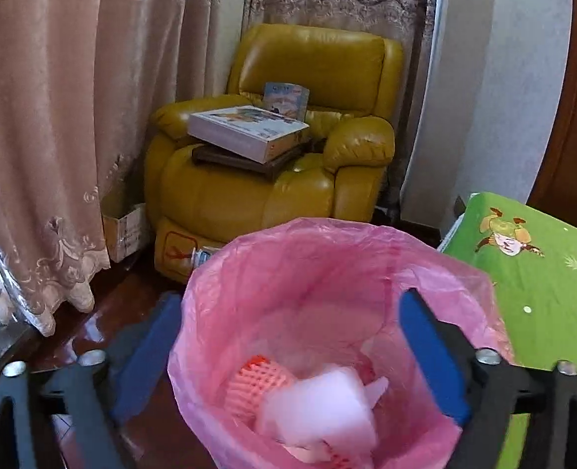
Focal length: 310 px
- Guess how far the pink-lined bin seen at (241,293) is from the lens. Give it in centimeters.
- 27.0 cm.
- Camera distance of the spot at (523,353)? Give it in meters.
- 0.210 m.
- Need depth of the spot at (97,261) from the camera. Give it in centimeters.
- 99.7 cm.
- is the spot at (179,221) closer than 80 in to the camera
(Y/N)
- Y.
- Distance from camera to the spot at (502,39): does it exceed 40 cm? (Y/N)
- Y.
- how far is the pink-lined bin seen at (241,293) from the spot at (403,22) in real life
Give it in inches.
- 64.8 in.
